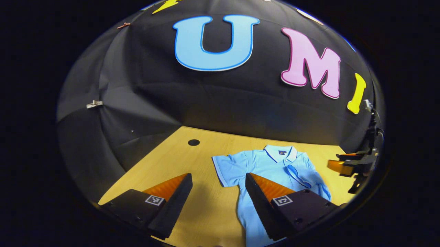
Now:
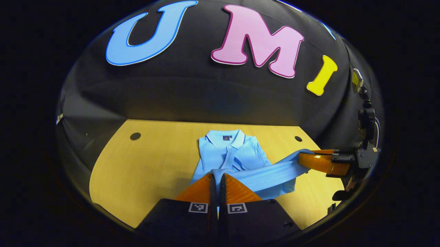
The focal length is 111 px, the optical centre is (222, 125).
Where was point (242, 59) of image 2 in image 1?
[303, 81]
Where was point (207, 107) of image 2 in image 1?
[269, 122]
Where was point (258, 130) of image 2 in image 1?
[307, 148]
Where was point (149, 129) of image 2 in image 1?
[208, 138]
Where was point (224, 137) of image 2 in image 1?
[279, 151]
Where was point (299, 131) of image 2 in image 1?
[339, 149]
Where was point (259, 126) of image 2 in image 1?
[307, 144]
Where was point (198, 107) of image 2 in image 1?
[262, 121]
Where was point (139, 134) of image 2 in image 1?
[197, 141]
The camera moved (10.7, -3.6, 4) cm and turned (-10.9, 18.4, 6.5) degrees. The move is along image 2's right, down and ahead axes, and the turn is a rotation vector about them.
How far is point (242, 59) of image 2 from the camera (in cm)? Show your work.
Same point in image 1: (303, 81)
Lens distortion: too large to triangulate
Estimated depth: about 28.6 cm
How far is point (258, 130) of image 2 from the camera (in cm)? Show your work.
Same point in image 1: (307, 148)
Lens distortion: too large to triangulate
Estimated depth: about 53.4 cm
